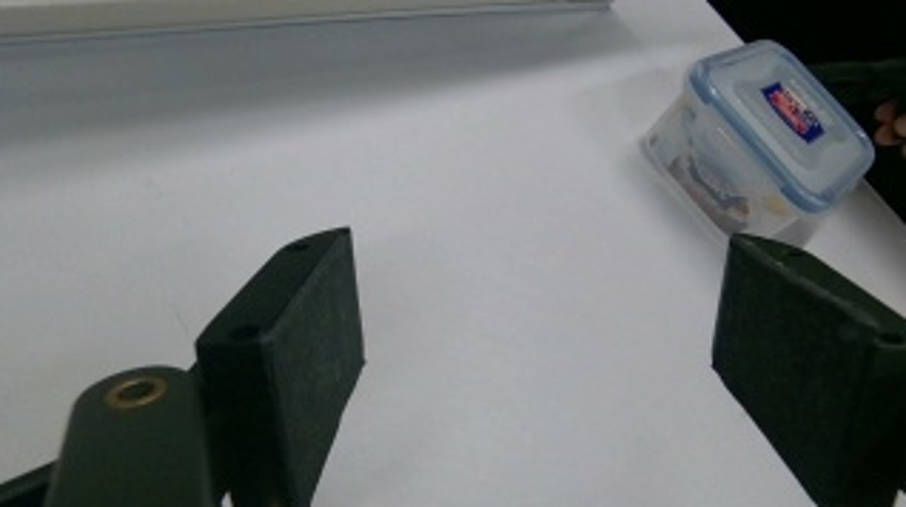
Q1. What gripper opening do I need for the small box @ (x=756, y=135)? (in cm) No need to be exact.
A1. 9 cm

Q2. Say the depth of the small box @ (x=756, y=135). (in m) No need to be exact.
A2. 0.28 m

